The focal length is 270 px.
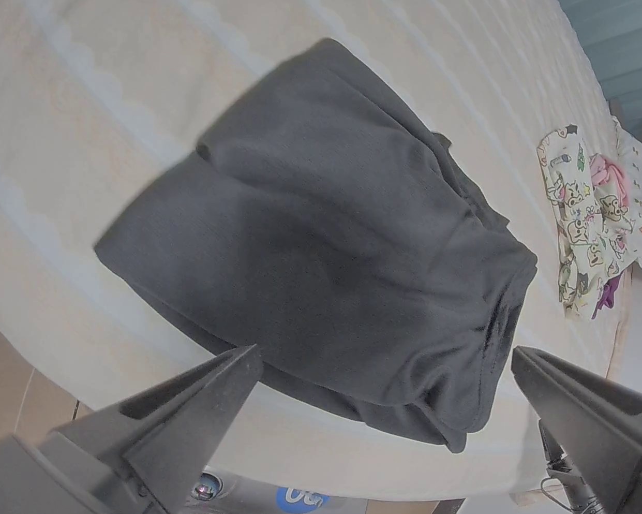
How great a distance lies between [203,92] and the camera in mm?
136

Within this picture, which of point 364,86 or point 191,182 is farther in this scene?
point 364,86

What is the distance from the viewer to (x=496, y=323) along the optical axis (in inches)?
8.59

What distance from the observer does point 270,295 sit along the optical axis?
0.468ft

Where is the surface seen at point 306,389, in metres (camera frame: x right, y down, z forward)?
(-0.011, 0.081, 0.160)

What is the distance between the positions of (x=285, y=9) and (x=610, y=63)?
1692mm

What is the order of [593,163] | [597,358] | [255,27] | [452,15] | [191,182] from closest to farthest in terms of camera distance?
[191,182] < [255,27] < [452,15] < [593,163] < [597,358]

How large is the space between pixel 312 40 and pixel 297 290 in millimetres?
171

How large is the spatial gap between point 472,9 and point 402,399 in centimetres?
45.4

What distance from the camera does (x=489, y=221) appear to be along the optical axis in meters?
0.215

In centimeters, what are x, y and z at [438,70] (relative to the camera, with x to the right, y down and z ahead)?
(10.7, -18.1, 20.4)

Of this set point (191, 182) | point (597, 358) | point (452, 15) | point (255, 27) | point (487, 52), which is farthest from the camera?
point (597, 358)

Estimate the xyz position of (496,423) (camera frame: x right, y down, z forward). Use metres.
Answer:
(0.207, 0.221, 0.266)

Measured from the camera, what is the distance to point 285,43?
150 millimetres

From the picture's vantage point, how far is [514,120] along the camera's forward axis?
260 millimetres

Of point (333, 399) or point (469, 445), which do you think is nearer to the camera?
point (333, 399)

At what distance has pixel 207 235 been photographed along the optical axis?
0.414 ft

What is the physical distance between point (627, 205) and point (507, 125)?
0.365m

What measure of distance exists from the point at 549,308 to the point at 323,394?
368mm

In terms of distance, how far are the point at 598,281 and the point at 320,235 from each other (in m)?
0.456

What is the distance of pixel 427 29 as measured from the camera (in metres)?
0.197

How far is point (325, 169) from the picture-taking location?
135 millimetres
